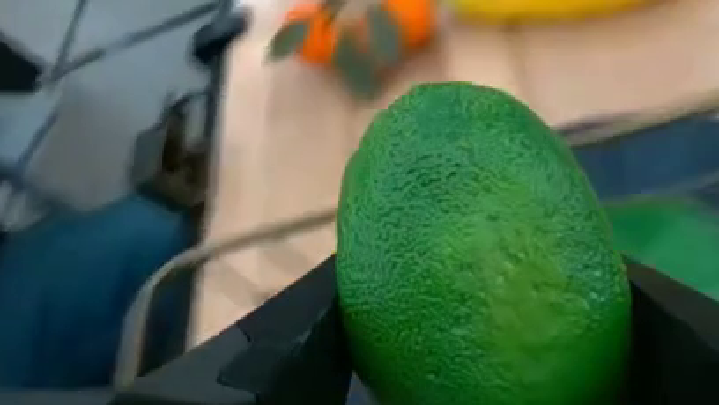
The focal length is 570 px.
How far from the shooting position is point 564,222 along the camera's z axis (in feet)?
0.259

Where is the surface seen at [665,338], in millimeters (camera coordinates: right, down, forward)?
(42, 19, 75)

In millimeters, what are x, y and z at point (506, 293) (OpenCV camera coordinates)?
(20, 12, 77)

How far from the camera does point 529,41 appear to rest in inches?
13.42

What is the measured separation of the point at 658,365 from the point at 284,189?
0.318m

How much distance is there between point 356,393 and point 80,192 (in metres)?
1.892

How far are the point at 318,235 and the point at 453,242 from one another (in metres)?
0.277

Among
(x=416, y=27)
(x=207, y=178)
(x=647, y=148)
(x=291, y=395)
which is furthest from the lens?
(x=207, y=178)

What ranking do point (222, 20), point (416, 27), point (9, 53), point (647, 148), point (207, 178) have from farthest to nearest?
1. point (9, 53)
2. point (222, 20)
3. point (207, 178)
4. point (416, 27)
5. point (647, 148)

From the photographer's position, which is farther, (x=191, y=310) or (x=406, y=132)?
(x=191, y=310)

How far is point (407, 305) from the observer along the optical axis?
79mm

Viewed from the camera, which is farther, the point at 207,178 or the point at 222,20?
the point at 222,20

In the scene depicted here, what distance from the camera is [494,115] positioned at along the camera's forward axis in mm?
87

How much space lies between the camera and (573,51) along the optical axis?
322 mm

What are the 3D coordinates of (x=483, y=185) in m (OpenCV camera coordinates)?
(0.018, -0.002, 0.079)

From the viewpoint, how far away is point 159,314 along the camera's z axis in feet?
1.255

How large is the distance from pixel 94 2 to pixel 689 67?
2.735 meters

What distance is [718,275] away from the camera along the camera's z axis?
0.434 feet

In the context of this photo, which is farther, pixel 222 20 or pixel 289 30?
pixel 222 20

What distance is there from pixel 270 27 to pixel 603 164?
0.301m

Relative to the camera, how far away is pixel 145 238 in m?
0.440

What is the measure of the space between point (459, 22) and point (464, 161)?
0.320m

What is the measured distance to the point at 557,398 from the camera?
77 mm
